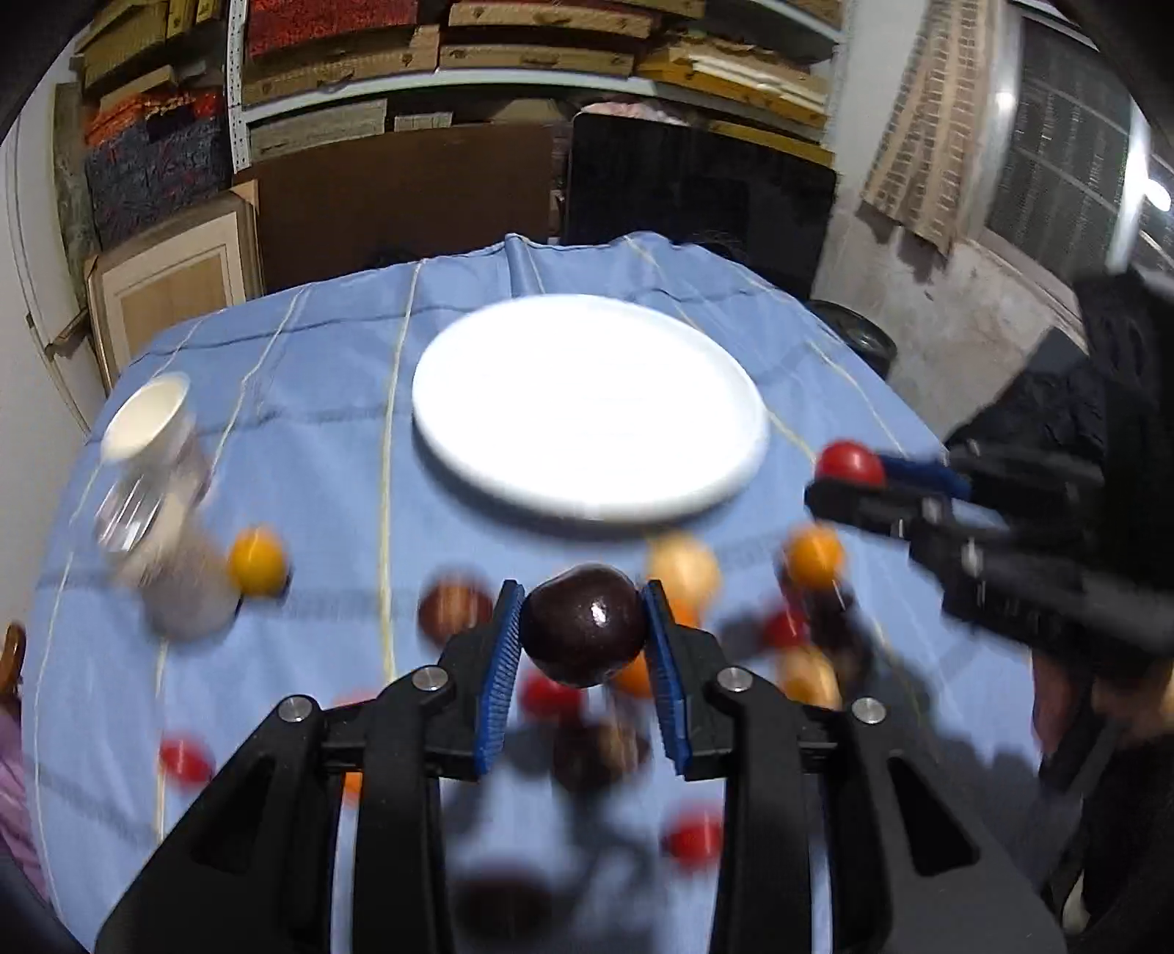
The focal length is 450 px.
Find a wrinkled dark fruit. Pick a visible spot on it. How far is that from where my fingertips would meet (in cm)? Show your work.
Where the fingertips would meet: pixel (579, 601), depth ≈ 13.1 cm
Wrinkled dark fruit: pixel (580, 627), depth ≈ 10.2 cm
Forward = object depth − fingertip depth = 10.2 − 13.1 = -2.9 cm
Right of the fingertips ≈ 0.0 cm
Down from the fingertips ≈ -0.1 cm
Straight-line distance = √(forward² + right² + down²) = √((-2.9)² + 0.0² + (-0.1)²) = 2.9 cm
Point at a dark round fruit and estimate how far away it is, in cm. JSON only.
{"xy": [593, 756], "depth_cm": 16.5}
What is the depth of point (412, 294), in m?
0.448
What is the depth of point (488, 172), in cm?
98.8
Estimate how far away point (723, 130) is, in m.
1.057
